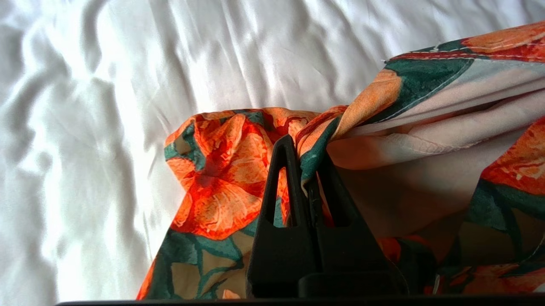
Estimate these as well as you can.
Find the depth of the spot at pixel column 361, row 26. Give it in millimeters. Tell me briefly.
I'd say 270 millimetres.
Which one's nearer, the spot at pixel column 448, row 93 or the spot at pixel column 305, row 46? Tell me briefly.
Pretty sure it's the spot at pixel column 448, row 93.
For this image, determine the depth of the spot at pixel column 78, row 57. Give it in millimeters. Tell me briefly.
It's roughly 234 millimetres from the lens.
So which is further, the spot at pixel column 454, row 86 or the spot at pixel column 115, row 249? Tell me briefly.
That's the spot at pixel column 115, row 249.
